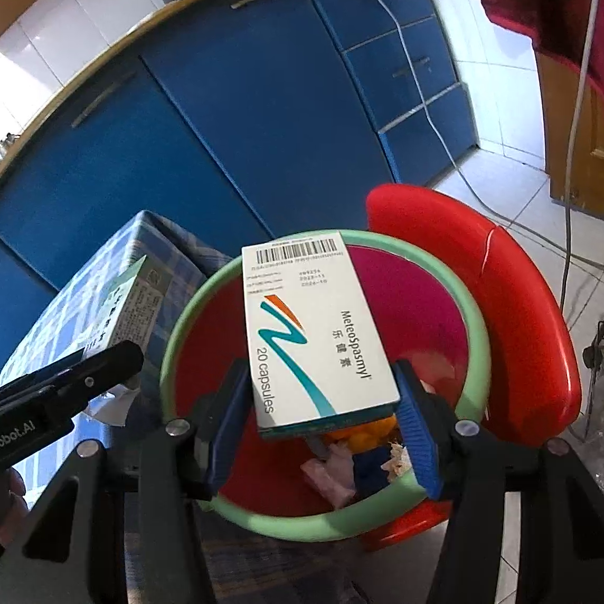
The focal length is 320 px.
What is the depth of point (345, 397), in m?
0.102
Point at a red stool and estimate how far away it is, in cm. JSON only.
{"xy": [535, 388], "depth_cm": 16.5}
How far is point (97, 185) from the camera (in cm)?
50.9
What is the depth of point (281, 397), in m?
0.102
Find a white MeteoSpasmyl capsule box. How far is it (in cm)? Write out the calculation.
Position in the image: (320, 369)
Endpoints: (248, 345), (374, 322)
Apparent size = √((374 - 248)² + (345 - 322)²) = 128 px
Real size ≈ 4.8 cm
Distance = focal length × real size / apparent size = 320 × 4.8 / 128 = 12.0 cm
